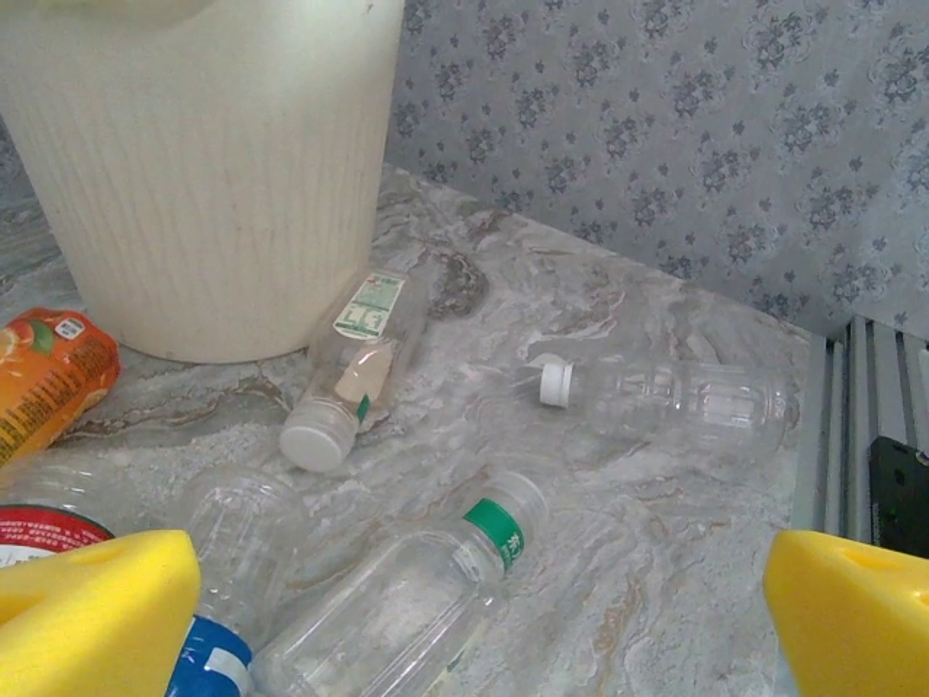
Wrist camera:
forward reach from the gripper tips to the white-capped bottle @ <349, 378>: 24.4 centimeters
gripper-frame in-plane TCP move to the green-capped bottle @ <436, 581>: left by 1.8 centimeters, down by 12.8 centimeters
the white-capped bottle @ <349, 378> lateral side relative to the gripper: left
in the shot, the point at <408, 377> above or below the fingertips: above
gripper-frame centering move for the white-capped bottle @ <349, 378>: left by 8.1 centimeters, down by 9.8 centimeters
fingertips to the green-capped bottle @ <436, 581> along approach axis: 11.3 centimeters
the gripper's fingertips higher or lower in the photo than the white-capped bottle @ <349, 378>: lower
